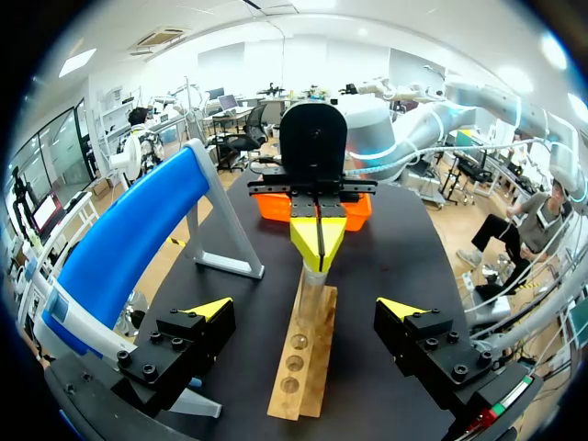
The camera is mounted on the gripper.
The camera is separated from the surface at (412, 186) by 192.3 cm.
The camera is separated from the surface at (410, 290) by 36.6 cm.
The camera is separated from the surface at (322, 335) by 28.7 cm.
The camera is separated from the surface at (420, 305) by 33.8 cm.
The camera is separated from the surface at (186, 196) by 20.4 cm.
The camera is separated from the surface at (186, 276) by 36.7 cm.
